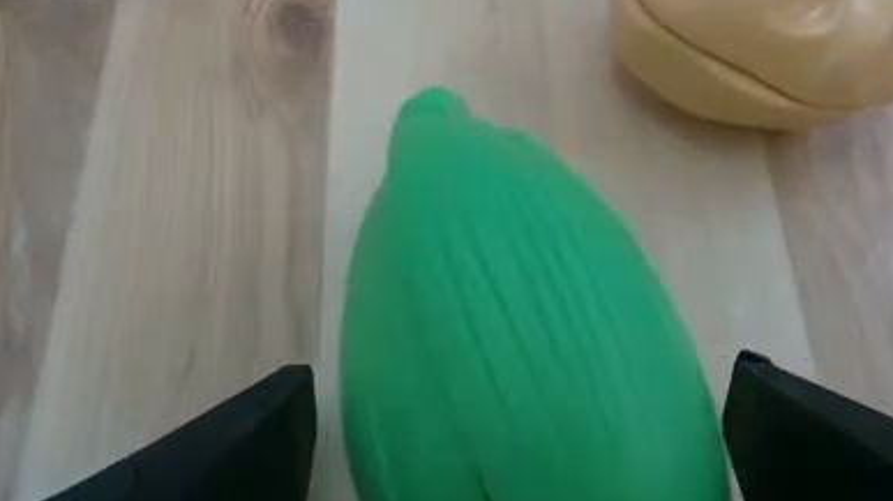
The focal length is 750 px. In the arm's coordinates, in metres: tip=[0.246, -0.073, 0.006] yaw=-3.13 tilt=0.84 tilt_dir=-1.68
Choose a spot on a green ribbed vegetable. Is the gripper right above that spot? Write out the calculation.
Green ribbed vegetable: at (538, 453)
Where the gripper would land: (514, 395)
Offset right in the picture ≈ -0.002 m
Offset up in the picture ≈ -0.014 m
Picture right, in the arm's axes = (cos(yaw), sin(yaw)) = (cos(-3.13), sin(-3.13)) = (-1.000, -0.012)
Picture up, in the arm's axes = (-sin(yaw), cos(yaw)) = (0.012, -1.000)
Move = offset right · picture right + offset up · picture up = -0.002 · (-1.000, -0.012) + (-0.014) · (0.012, -1.000) = (0.002, 0.014) m
New position = tip + move = (0.246, -0.073) + (0.002, 0.014) = (0.248, -0.059) m
Length of the move = √(0.002² + 0.014²) = 0.014 m
Lined up (within 0.02 m)? 0.014 < 0.02, so yes
